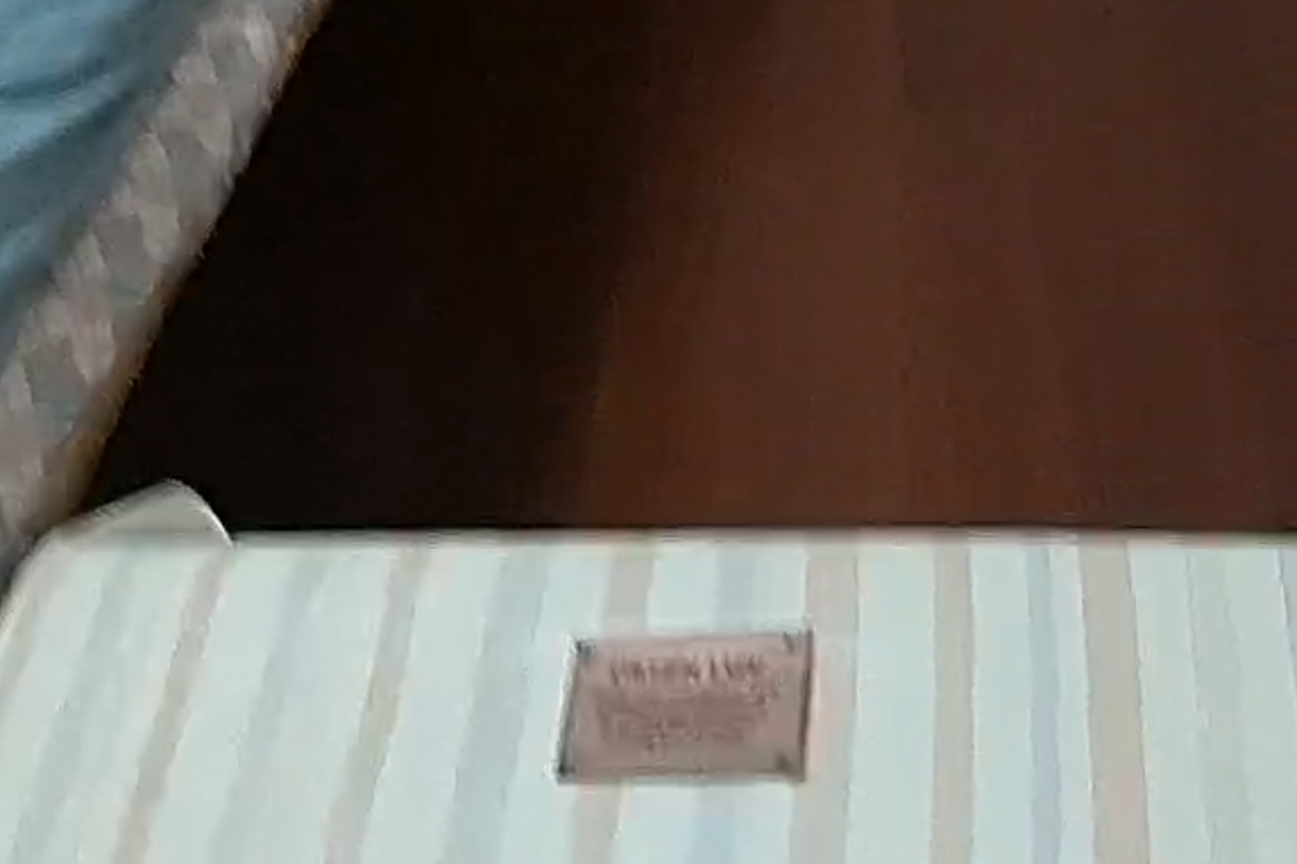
**I need the length of the plaque located at (688, 710).**
8 centimeters

**Along the viewing direction, how far away is the plaque located at (688, 710)?**
41 centimeters

